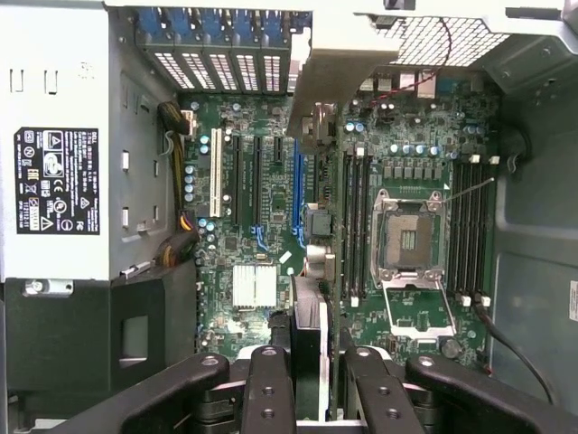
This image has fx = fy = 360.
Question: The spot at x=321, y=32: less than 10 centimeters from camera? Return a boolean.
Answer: true

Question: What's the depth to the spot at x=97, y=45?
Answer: around 21.1 centimeters

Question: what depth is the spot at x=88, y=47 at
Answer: around 21.1 centimeters

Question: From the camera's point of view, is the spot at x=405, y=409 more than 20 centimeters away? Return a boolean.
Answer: false

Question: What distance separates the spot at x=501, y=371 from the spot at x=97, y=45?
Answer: around 44.0 centimeters

